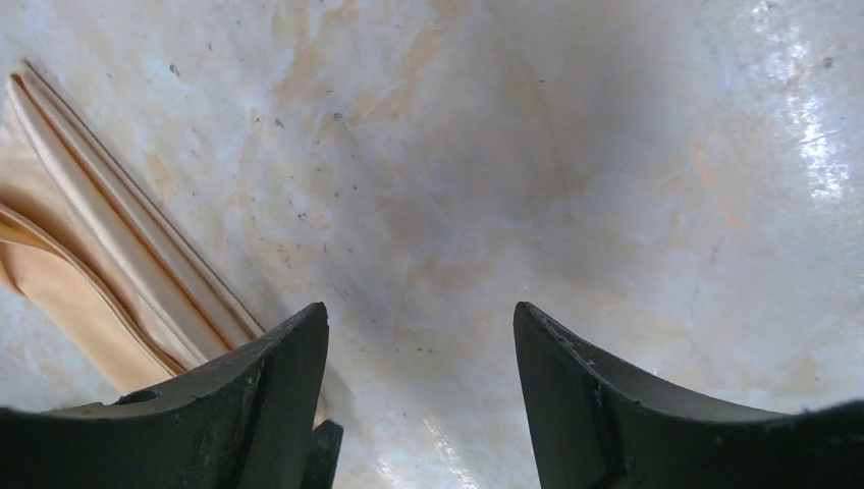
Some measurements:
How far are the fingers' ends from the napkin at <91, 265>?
Approximately 10.3 in.
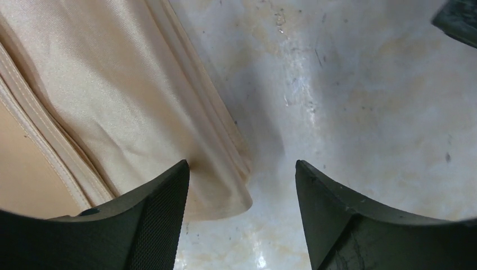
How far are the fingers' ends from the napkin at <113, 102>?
Approximately 3.5 in.
